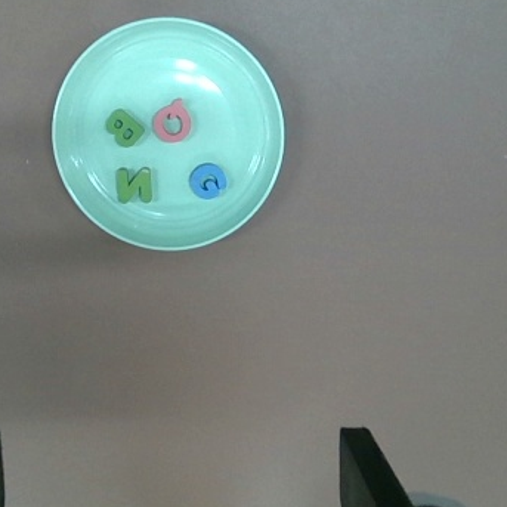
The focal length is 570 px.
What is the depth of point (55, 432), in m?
0.602
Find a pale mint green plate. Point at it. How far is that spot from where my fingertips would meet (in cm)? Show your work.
Where the fingertips would meet: at (171, 439), depth ≈ 16.4 cm
Pale mint green plate: at (144, 65), depth ≈ 49.4 cm
Ahead = object depth - fingertip depth = 49.4 - 16.4 = 33.0 cm
Right of the fingertips ≈ -4.5 cm
Down from the fingertips ≈ -20.3 cm
Distance = √(ahead² + right² + down²) = √(33.0² + (-4.5)² + (-20.3)²) = 39.0 cm
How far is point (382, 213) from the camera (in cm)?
52.8
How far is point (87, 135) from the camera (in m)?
0.508
